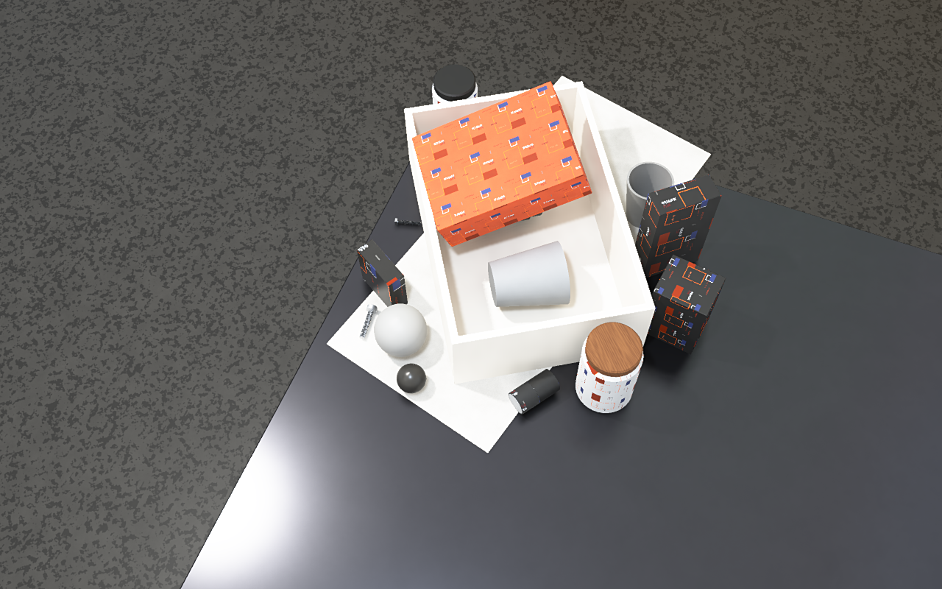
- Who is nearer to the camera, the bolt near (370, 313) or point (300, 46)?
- The bolt near (370, 313)
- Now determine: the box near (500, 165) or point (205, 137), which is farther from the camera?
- Point (205, 137)
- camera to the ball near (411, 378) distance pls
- About 1.29 metres
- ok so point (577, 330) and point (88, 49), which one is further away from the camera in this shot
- Point (88, 49)
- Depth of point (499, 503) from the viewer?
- About 1.25 metres
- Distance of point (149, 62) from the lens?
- About 2.60 metres
